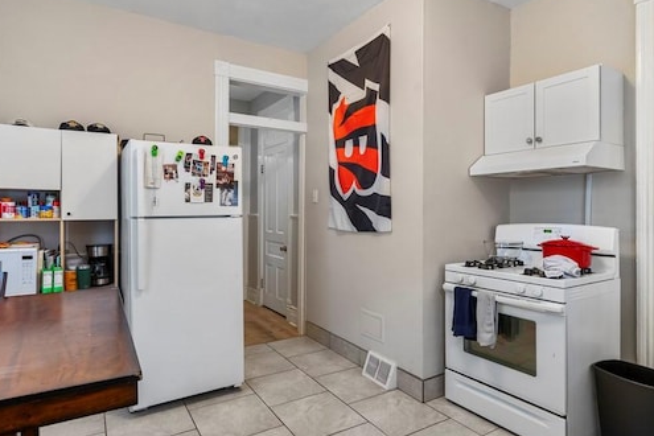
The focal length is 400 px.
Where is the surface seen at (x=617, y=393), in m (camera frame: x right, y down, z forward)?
(1.42, 0.86, 1.96)

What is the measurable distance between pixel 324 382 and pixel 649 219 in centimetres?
227

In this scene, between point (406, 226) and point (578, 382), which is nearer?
point (578, 382)

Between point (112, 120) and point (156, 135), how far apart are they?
0.32m

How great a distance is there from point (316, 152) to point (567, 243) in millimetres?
2203

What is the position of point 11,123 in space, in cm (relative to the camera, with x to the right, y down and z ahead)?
(-217, -65, 267)

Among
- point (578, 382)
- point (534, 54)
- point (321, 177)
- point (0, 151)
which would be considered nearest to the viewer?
point (578, 382)

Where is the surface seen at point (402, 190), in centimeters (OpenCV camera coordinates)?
(52, -19, 278)

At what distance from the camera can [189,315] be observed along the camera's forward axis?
8.38 feet

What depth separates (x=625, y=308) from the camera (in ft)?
8.04

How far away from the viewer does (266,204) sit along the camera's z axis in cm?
504

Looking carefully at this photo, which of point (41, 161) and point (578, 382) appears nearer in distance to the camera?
point (578, 382)

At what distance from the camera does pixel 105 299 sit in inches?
62.2

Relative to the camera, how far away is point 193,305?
8.42 ft

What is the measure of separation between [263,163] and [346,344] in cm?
270

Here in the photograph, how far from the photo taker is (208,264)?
8.57ft

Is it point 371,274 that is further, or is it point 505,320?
point 371,274

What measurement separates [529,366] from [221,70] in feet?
10.5

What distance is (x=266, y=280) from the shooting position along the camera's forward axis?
5.01 meters

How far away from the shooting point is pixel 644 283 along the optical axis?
231 centimetres

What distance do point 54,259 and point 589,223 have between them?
3.54m

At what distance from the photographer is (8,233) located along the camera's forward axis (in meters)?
2.68

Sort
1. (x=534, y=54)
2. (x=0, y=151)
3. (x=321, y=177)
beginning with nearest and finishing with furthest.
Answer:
(x=0, y=151) → (x=534, y=54) → (x=321, y=177)
